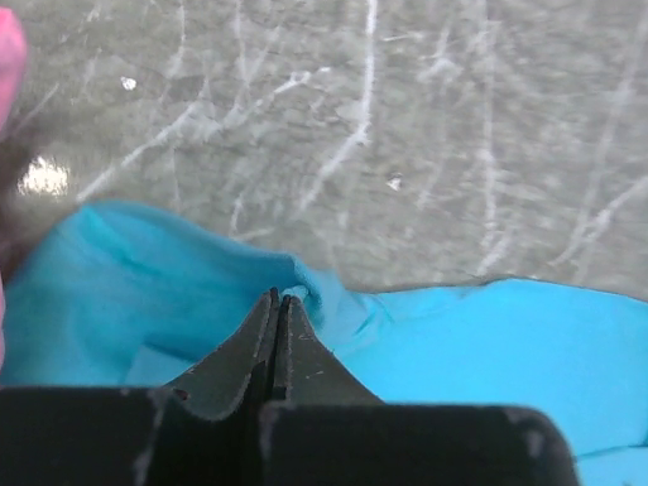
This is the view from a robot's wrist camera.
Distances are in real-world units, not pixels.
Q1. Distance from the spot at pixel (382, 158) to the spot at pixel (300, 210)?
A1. Looks like 7.0 centimetres.

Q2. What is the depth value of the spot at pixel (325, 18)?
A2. It's 30.7 centimetres away.

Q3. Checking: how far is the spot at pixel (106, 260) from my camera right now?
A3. Close to 25.1 centimetres.

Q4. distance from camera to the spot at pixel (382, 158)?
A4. Its depth is about 33.3 centimetres.

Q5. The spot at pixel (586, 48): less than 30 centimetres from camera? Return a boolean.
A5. false

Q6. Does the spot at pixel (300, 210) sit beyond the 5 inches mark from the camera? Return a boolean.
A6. true

